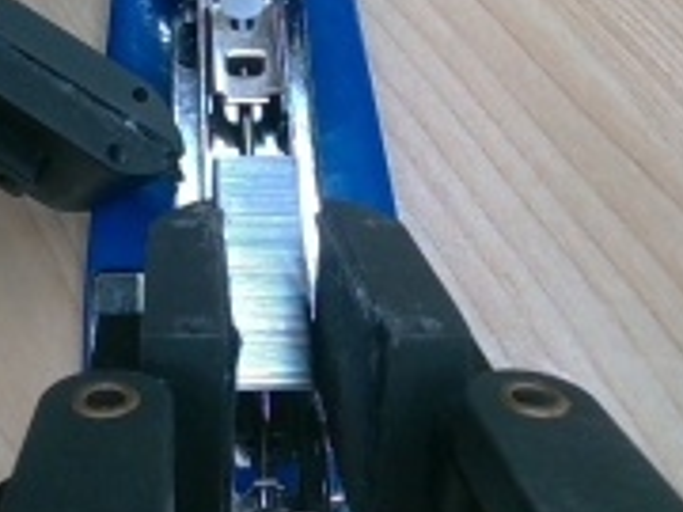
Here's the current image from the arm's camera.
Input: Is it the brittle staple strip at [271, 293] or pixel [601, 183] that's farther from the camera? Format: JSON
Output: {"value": "pixel [601, 183]"}
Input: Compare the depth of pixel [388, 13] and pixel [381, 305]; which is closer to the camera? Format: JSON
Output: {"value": "pixel [381, 305]"}
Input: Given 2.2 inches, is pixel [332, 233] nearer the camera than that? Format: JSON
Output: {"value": false}
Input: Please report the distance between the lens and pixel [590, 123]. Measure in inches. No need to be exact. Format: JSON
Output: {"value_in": 7}
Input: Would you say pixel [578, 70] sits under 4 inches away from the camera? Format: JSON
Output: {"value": false}
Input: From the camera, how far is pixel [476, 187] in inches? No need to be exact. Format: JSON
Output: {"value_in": 7}
